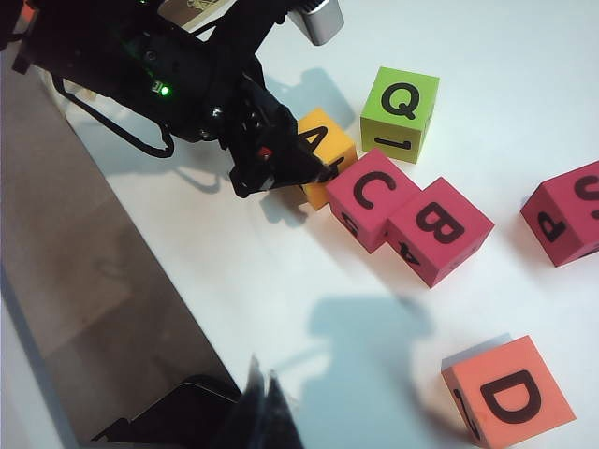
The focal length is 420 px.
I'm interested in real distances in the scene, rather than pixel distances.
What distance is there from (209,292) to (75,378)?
3.287 ft

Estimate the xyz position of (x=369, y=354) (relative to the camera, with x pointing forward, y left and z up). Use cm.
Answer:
(31.9, -4.8, -9.9)

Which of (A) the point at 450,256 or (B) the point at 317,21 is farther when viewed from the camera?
(A) the point at 450,256

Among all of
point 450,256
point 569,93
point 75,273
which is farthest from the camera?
point 75,273

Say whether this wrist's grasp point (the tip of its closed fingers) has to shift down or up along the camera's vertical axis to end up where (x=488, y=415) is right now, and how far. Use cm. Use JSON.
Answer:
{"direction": "down", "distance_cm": 7.5}

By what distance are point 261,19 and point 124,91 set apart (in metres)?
0.089

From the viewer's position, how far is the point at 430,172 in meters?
0.367

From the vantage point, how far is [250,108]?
25.9 centimetres

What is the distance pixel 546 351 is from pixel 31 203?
4.902 ft

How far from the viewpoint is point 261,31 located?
0.254 metres

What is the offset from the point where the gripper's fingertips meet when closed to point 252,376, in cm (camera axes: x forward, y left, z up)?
(22.9, 3.1, -7.9)

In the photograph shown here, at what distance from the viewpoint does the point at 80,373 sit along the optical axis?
113.5 centimetres

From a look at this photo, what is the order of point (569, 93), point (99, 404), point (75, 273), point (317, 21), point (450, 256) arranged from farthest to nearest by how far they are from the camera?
point (75, 273) → point (99, 404) → point (569, 93) → point (450, 256) → point (317, 21)

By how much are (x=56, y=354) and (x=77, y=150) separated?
0.651 meters

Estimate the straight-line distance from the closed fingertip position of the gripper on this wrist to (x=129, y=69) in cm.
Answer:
20.4

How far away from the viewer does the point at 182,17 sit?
46.6cm

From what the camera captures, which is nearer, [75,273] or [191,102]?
[191,102]

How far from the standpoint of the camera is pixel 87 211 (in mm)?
1314

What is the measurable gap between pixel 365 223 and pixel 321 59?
0.693 feet

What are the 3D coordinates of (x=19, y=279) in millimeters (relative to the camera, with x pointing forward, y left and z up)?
(1267, 848, -166)

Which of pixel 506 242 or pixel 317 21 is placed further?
pixel 506 242

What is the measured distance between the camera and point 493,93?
0.386 m

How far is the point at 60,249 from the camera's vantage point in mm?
1282

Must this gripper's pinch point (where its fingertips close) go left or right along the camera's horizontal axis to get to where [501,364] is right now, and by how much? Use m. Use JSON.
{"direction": "right", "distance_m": 0.127}

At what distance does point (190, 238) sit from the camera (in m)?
0.380

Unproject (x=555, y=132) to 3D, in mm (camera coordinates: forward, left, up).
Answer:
(362, -212, 77)

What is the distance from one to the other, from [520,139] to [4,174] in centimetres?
159.4
